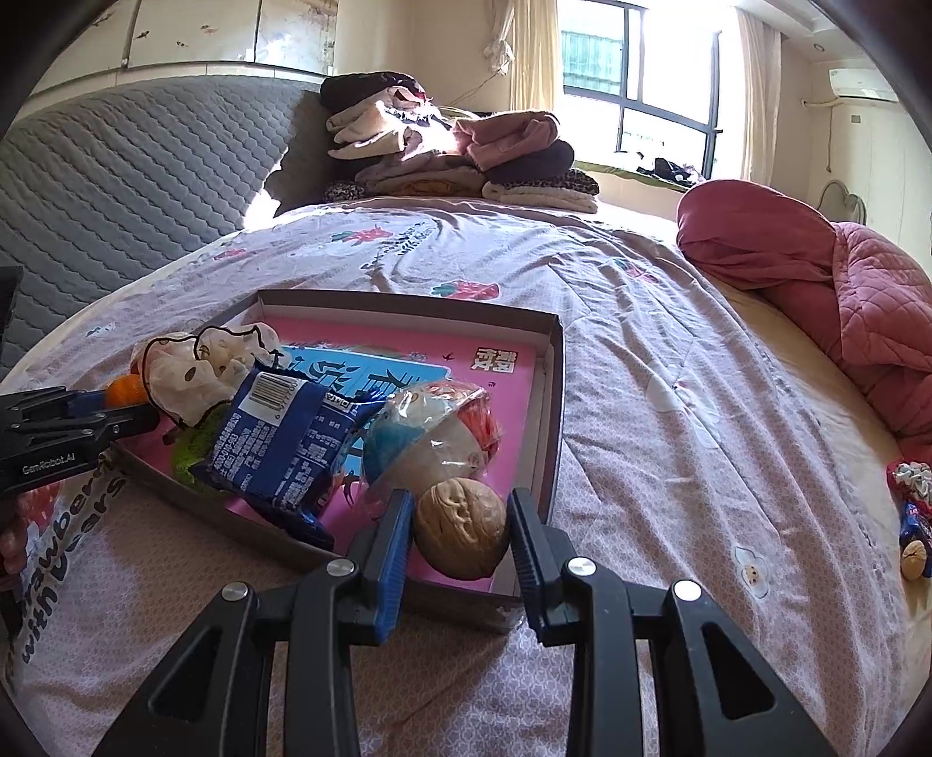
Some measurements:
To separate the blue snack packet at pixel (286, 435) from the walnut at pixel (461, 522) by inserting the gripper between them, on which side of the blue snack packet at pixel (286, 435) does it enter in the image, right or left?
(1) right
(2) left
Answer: 1
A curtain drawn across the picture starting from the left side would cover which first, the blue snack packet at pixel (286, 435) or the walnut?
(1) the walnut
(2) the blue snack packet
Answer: 2
